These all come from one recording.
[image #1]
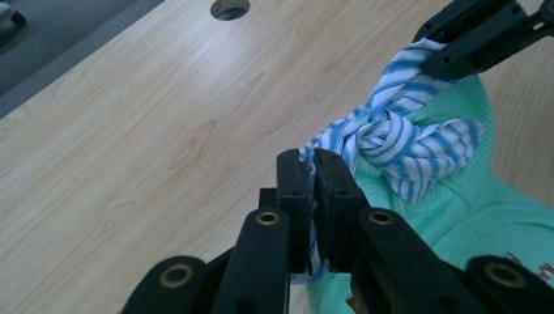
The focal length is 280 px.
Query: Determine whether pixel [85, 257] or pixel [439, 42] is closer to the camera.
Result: pixel [439, 42]
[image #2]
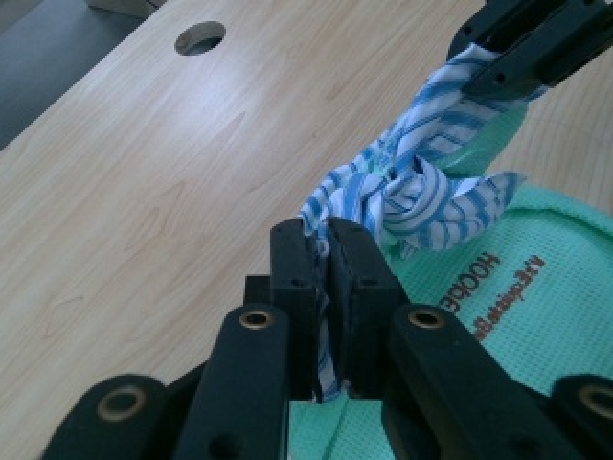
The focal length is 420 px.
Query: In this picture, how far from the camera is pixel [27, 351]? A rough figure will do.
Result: approximately 23 centimeters
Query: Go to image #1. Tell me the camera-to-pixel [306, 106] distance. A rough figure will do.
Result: approximately 26 centimeters
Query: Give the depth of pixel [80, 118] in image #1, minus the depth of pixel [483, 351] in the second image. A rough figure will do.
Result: 22 centimeters
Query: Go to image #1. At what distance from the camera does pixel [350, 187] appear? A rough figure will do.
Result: approximately 8 centimeters
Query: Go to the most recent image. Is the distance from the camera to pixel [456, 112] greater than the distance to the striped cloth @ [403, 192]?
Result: yes
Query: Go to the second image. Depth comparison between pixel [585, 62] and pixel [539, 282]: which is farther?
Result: pixel [539, 282]
